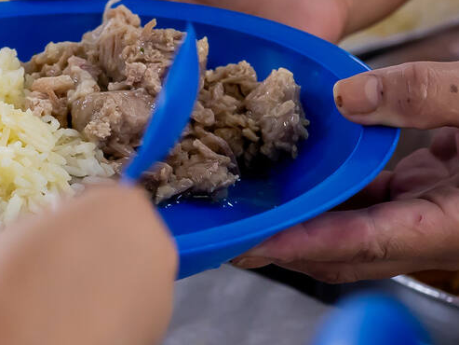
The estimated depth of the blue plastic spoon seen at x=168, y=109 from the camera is 19 in.
